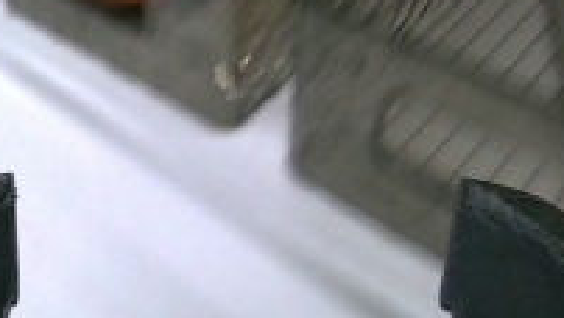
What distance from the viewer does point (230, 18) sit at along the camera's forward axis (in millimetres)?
199

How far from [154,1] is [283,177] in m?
0.078

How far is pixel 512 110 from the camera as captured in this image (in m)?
0.153

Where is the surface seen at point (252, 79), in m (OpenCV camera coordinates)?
(-0.012, -0.030, 0.231)

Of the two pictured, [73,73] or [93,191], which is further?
[73,73]

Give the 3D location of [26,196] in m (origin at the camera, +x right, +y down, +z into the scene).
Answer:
(-0.095, 0.014, 0.213)

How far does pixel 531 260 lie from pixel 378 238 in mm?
126

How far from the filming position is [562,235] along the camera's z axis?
0.082m

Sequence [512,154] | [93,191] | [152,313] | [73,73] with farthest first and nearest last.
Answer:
[73,73], [93,191], [152,313], [512,154]

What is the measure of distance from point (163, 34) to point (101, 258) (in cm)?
8.5

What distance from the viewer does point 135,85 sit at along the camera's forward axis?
25.2 cm

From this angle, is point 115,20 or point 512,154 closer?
point 512,154

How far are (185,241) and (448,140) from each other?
8.9 cm

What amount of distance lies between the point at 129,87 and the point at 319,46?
104mm

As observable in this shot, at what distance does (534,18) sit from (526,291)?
22.9cm

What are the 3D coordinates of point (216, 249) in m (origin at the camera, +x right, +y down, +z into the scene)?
(-0.022, 0.030, 0.202)

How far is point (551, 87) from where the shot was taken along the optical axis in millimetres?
257

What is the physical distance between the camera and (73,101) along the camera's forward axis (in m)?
0.245

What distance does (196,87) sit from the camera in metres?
0.231

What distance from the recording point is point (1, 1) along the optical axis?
289mm

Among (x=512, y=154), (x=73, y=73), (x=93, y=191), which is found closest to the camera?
(x=512, y=154)

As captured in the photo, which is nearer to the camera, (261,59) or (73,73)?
(261,59)

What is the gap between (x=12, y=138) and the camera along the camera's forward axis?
0.757ft
